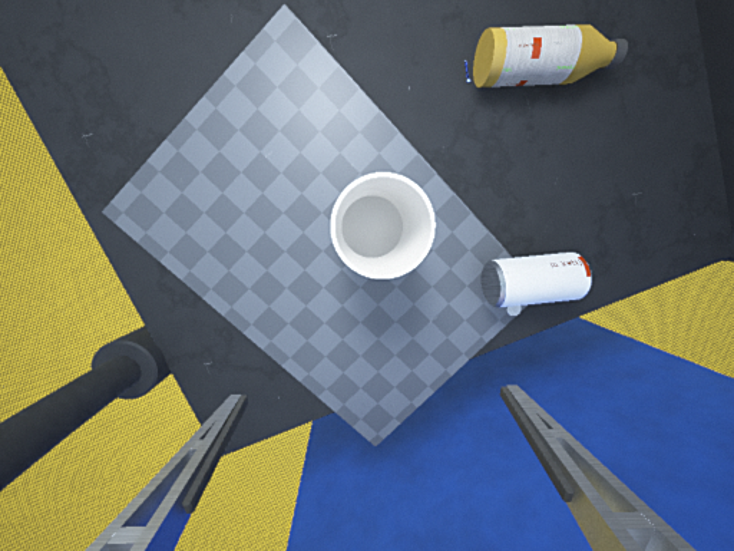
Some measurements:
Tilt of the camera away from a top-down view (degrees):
10°
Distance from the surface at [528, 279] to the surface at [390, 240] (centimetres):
19 cm
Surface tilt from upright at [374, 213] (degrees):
90°
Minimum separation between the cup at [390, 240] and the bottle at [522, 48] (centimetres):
18 cm
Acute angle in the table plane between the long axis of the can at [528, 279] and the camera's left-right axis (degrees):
5°
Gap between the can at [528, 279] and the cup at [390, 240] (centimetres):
12 cm
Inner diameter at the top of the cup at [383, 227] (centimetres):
9 cm
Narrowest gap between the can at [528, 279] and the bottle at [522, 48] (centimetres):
22 cm
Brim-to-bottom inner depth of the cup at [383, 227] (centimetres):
14 cm
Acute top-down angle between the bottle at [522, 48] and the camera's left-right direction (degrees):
3°
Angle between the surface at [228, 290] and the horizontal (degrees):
0°
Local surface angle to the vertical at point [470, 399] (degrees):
0°
